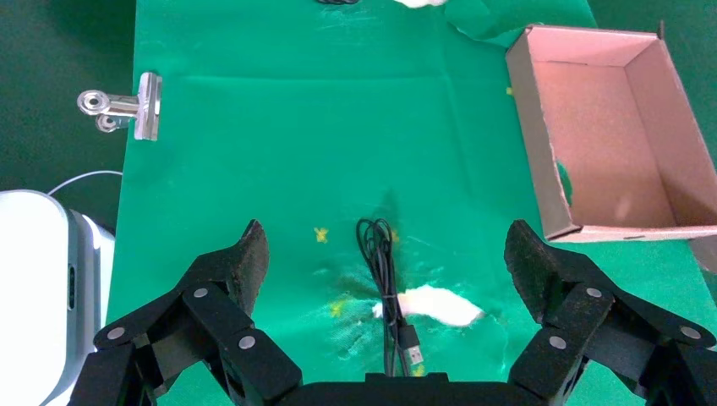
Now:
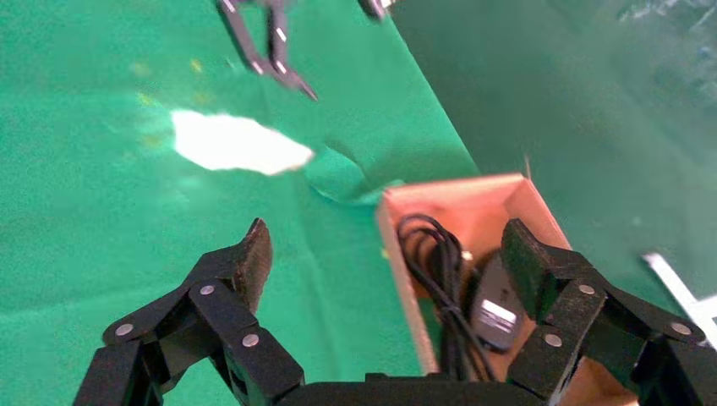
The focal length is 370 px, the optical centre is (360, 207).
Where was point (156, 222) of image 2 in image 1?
[322, 30]
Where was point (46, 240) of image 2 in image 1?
[240, 31]
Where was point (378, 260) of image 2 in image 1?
[503, 95]
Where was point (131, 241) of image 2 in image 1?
[303, 42]
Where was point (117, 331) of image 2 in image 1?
on the gripper
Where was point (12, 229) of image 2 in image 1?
[214, 18]
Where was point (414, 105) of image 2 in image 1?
out of view
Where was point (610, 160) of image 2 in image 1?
out of view
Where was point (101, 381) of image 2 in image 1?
on the gripper
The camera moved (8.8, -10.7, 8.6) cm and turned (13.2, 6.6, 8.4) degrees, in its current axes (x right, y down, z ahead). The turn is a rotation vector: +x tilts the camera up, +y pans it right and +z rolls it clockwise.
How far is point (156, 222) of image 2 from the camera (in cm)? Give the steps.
Same point in image 1: (322, 30)
Lens distortion: small
Corrected for the turn = (322, 30) rotated by (-13.2, -6.6, -8.4) degrees = (265, 133)
Parallax in x = 265 - 156 = 109 px
Pixels from centre = 265 - 360 = -95 px
Depth = (focal length * move right - pixels from centre * move ahead) / parallax = (370 * 8.8 - (-95) * 8.6) / 109 = (3256 - (-817)) / 109 = 4073 / 109 = 37.4 cm
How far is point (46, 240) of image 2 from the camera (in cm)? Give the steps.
Same point in image 1: (240, 31)
Lens distortion: small
Corrected for the turn = (240, 31) rotated by (-13.2, -6.6, -8.4) degrees = (184, 142)
Parallax in x = 184 - 46 = 138 px
Pixels from centre = 184 - 360 = -176 px
Depth = (focal length * move right - pixels from centre * move ahead) / parallax = (370 * 8.8 - (-176) * 8.6) / 138 = (3256 - (-1513.6)) / 138 = 4769.6 / 138 = 34.6 cm
